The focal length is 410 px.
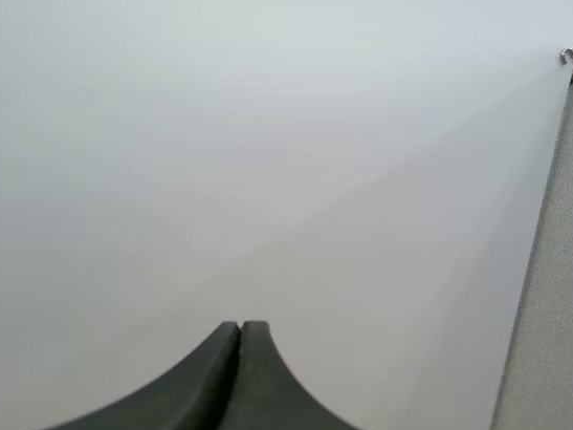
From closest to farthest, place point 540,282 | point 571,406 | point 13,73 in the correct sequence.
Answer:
point 13,73
point 571,406
point 540,282

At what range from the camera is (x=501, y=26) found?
42.2 cm

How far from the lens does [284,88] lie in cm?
38.0

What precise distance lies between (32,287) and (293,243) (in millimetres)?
239

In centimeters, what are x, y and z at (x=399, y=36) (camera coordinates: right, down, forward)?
(11.0, -17.4, 39.8)

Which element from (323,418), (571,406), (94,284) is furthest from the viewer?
(571,406)

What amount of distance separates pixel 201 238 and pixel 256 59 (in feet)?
0.562

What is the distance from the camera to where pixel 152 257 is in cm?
37.5

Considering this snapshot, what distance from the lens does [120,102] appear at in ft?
1.145

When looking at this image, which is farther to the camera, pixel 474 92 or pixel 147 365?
pixel 474 92

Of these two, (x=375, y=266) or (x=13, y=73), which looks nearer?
(x=13, y=73)

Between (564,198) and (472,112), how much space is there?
0.474 ft

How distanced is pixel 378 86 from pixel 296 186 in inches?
4.98

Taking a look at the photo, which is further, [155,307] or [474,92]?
[474,92]

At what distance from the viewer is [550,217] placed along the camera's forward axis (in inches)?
17.99

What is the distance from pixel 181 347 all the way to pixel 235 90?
250mm

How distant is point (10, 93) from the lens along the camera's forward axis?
32.9 centimetres

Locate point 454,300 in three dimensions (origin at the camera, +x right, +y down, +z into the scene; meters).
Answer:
(0.190, 0.097, 0.455)

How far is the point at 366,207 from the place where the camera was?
1.363 feet

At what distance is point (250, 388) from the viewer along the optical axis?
7.5 centimetres

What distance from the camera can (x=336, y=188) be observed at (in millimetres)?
405

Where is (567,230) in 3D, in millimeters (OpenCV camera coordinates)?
(307, 17, 437)

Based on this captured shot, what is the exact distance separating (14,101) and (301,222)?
265 millimetres
